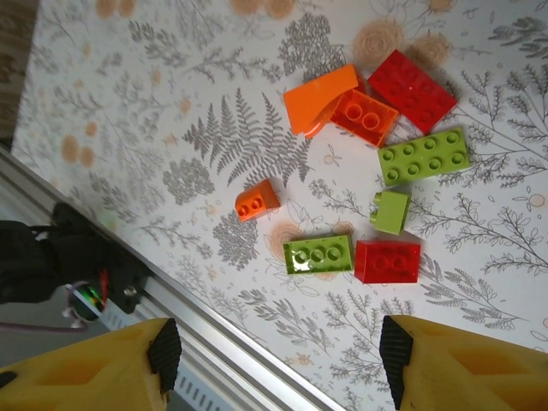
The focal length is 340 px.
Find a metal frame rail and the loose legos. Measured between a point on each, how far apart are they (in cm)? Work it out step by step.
Metal frame rail: pixel (215, 343), depth ≈ 37.8 cm
Loose legos: pixel (317, 253), depth ≈ 30.9 cm
Offset in the image plane ≈ 15.5 cm
Depth offset = 37.8 - 30.9 = 6.9 cm
Straight-line distance = sqrt(offset in the image plane^2 + depth offset^2) = sqrt(15.5^2 + 6.9^2) = 17.0 cm
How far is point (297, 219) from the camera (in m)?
0.32
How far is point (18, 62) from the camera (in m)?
0.55
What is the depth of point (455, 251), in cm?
26.4
